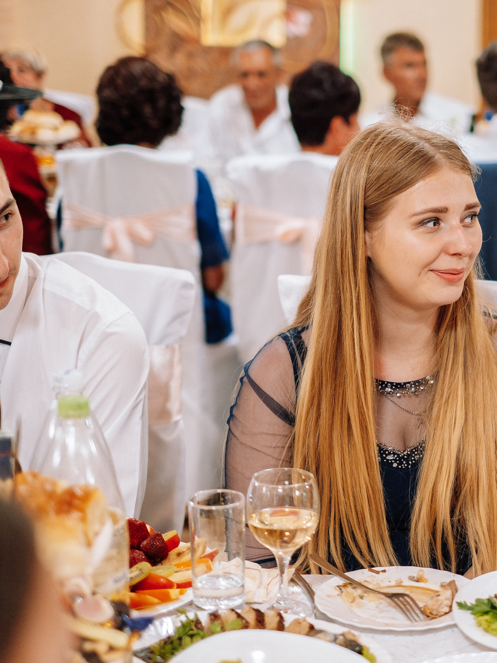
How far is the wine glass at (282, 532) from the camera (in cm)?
166.4
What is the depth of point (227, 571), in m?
1.647
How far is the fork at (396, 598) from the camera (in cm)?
168.2
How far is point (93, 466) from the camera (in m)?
1.364
